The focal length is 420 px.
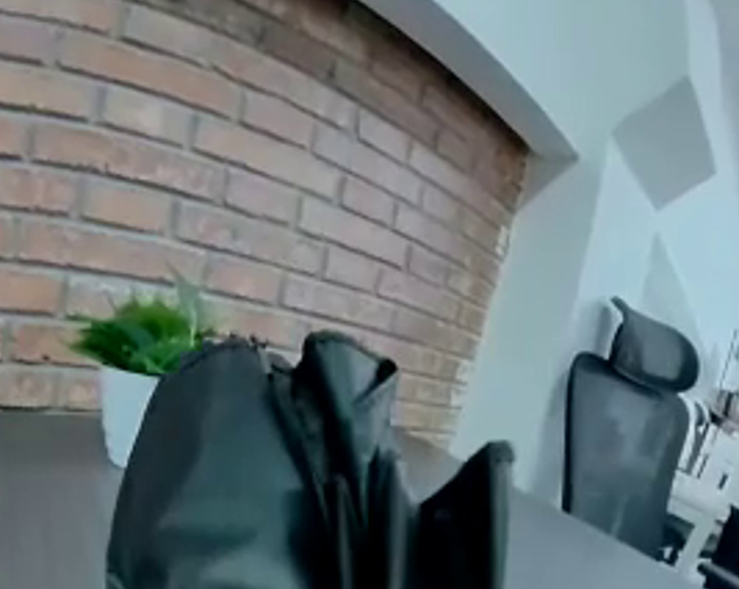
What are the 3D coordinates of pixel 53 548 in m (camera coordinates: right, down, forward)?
(-0.196, 0.147, 0.177)

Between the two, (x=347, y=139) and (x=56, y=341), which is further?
(x=347, y=139)

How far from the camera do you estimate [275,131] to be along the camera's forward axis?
59.5cm

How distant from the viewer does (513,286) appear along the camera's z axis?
0.94 m

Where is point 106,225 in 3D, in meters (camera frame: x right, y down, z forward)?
(-0.299, -0.100, 0.450)

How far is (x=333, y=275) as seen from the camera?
0.68 metres

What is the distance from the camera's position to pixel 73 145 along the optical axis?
42.1 centimetres

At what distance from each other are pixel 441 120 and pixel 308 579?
839 mm

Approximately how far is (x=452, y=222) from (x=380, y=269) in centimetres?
20.5

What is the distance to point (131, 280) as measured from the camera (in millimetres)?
472

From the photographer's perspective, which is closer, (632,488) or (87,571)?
(87,571)

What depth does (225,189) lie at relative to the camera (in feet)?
1.81

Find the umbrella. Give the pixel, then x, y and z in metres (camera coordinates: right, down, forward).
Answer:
(275, 565), at (-0.018, 0.055, 0.072)

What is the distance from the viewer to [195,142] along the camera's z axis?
0.52 m

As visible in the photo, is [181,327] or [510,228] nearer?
[181,327]

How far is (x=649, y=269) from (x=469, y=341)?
0.58 metres

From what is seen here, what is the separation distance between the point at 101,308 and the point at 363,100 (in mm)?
504

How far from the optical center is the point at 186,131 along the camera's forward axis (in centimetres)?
51.2
